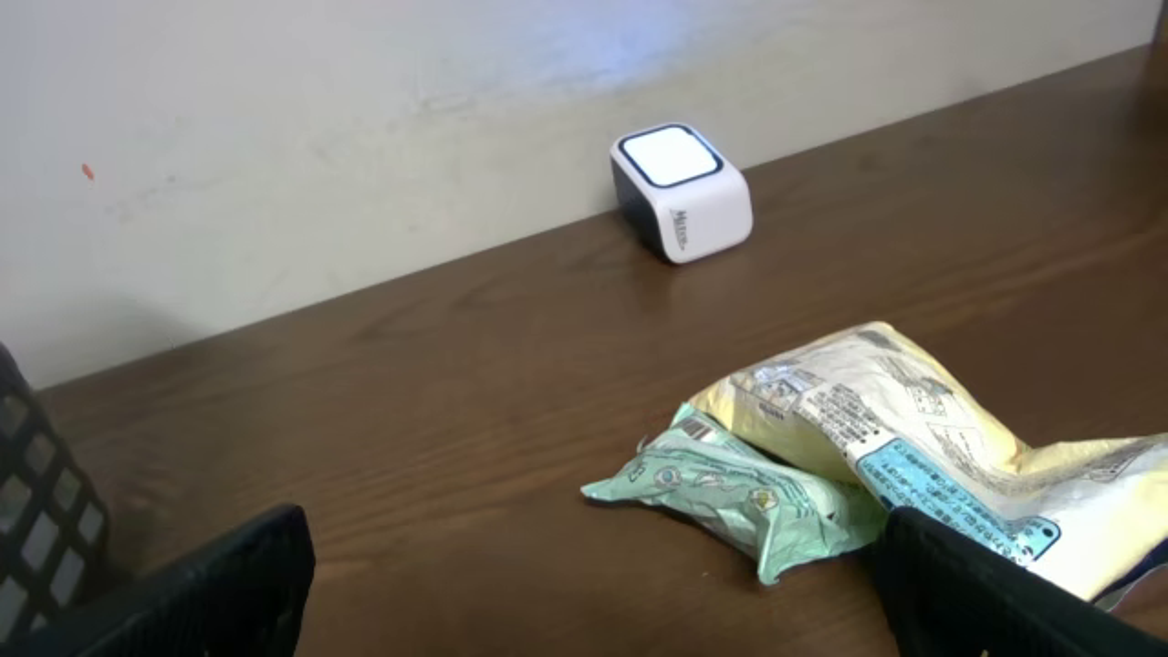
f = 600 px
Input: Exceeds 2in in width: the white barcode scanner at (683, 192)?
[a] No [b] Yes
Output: [b] Yes
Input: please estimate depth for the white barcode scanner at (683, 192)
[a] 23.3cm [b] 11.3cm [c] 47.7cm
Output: [c] 47.7cm
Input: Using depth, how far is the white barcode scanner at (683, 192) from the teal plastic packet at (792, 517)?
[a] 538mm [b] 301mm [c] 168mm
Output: [b] 301mm
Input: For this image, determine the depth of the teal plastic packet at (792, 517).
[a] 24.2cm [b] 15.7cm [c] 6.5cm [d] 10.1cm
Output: [a] 24.2cm
